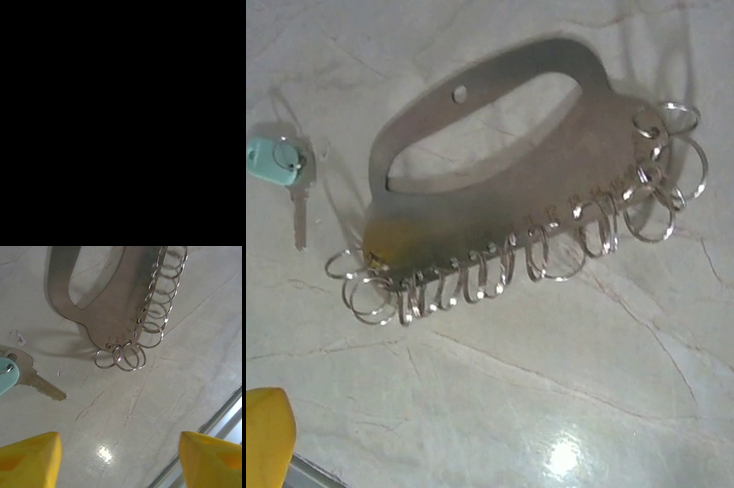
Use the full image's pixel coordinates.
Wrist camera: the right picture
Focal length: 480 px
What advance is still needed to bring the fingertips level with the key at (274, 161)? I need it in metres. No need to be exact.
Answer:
0.18 m
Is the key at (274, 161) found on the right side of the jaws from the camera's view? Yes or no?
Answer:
no
